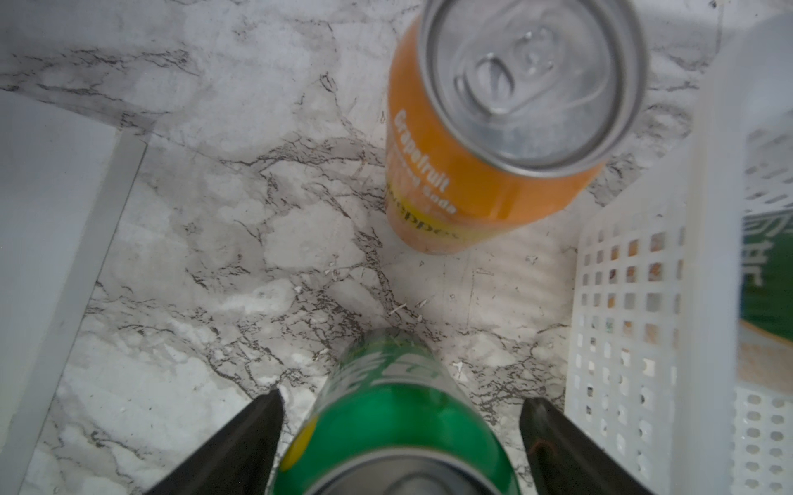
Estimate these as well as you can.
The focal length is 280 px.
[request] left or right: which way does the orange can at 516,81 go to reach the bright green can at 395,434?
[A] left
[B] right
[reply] A
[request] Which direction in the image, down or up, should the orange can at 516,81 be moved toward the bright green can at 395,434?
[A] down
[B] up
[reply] A
